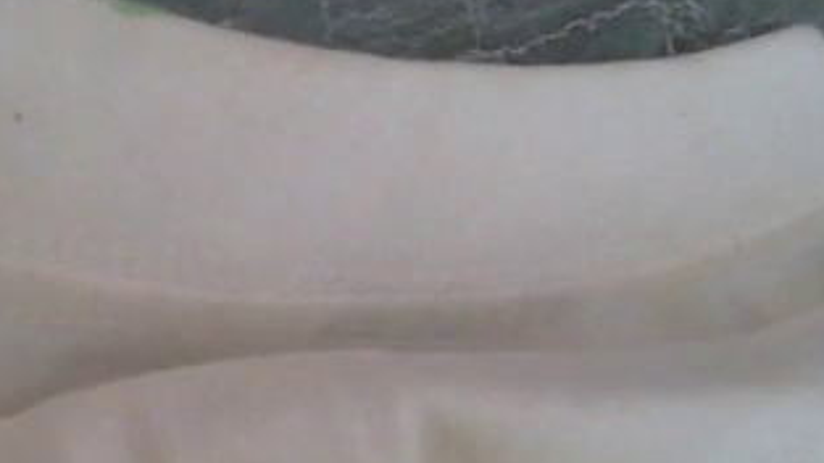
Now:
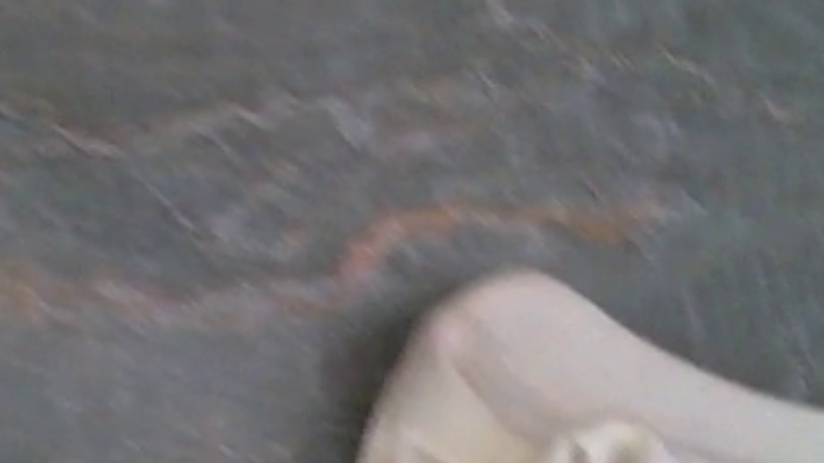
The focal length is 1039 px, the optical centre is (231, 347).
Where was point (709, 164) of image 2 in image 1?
out of view
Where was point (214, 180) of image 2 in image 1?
out of view
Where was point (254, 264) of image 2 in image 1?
out of view
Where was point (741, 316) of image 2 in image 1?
out of view
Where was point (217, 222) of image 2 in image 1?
out of view
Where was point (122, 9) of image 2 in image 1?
out of view
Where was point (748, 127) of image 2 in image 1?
out of view
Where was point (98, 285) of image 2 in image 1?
out of view
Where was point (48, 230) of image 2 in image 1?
out of view
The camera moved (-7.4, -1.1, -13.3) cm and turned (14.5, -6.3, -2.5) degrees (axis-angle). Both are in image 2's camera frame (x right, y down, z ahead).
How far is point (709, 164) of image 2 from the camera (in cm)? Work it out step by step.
Same point in image 1: out of view, so can't triangulate
Depth by eye: about 25.3 cm
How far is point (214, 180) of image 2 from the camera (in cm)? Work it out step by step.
Same point in image 1: out of view, so can't triangulate
Depth by eye: about 20.7 cm
